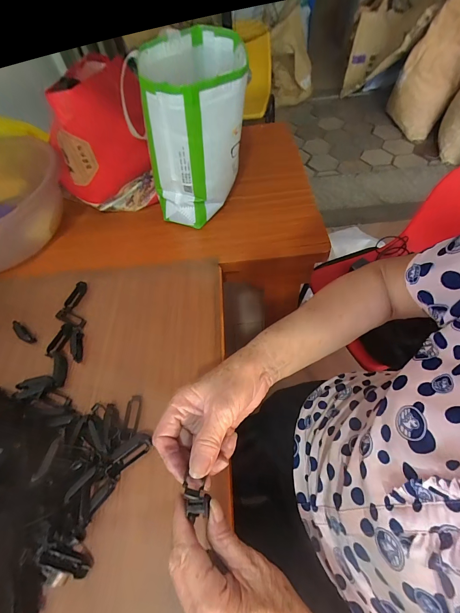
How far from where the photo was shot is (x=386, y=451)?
0.28 meters

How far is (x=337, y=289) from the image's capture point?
353 mm

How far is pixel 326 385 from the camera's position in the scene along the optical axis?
0.47 m

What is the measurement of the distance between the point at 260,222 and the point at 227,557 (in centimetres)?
51.5

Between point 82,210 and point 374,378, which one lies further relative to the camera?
point 82,210

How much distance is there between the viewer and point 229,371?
0.883 feet

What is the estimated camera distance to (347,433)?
0.35m

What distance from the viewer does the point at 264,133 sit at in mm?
814

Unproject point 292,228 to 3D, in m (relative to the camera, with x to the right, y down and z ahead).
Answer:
(0.122, -0.151, 0.568)

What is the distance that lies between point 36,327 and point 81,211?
301 mm

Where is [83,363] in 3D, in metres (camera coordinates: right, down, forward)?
(-0.219, 0.086, 0.438)

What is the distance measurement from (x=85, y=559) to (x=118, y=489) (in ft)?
0.21

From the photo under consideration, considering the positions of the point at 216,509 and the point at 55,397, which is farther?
the point at 55,397

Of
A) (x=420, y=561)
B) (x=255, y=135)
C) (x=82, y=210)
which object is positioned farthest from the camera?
(x=255, y=135)

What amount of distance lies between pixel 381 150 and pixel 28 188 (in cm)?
238.2

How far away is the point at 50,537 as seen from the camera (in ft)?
1.02

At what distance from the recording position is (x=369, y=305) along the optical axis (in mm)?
344

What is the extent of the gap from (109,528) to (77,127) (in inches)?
21.94

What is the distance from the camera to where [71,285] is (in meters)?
0.51

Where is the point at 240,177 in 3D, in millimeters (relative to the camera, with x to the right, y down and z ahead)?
(23, -300, 678)

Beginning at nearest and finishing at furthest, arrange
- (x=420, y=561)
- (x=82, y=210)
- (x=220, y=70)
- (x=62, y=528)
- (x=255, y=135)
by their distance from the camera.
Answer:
1. (x=420, y=561)
2. (x=62, y=528)
3. (x=220, y=70)
4. (x=82, y=210)
5. (x=255, y=135)

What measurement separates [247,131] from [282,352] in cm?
69.1
